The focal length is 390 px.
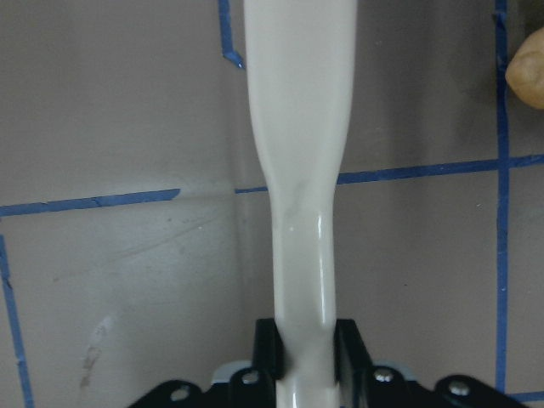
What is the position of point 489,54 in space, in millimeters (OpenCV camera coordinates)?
(191, -134, 349)

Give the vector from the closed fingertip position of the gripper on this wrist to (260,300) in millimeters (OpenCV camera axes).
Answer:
(-26, 36, 229)

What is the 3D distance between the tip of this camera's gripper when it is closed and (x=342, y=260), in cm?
22.8

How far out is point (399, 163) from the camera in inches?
14.41

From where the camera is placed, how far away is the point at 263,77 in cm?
14.1

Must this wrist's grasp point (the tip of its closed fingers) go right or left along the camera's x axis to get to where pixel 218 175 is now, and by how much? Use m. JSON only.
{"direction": "left", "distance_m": 0.065}

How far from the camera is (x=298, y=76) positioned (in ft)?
0.456

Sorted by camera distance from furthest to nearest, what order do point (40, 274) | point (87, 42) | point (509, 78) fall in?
point (40, 274), point (87, 42), point (509, 78)

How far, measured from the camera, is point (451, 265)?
379 mm

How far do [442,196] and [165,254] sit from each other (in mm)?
270

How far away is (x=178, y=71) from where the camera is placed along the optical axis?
0.358m

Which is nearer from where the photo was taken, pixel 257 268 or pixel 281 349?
pixel 281 349

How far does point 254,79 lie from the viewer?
5.63 inches

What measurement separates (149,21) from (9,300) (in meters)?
0.307

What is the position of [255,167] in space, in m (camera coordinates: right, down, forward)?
(-0.018, -0.036, 0.370)

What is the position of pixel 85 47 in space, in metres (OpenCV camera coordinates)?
(-0.172, -0.144, 0.359)

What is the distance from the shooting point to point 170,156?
371mm

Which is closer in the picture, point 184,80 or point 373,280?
point 184,80

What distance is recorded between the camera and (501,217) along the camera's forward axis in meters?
0.371

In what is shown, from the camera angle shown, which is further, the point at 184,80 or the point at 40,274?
the point at 40,274

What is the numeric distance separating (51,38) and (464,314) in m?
0.469

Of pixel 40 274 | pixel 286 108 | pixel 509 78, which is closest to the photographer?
pixel 286 108

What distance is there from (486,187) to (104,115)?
0.363m

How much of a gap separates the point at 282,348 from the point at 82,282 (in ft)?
1.026

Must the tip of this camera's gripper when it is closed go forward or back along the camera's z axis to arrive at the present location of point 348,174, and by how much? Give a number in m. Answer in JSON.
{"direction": "forward", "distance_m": 0.208}

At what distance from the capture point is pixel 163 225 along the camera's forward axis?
15.00 inches

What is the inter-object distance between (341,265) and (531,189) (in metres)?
0.190
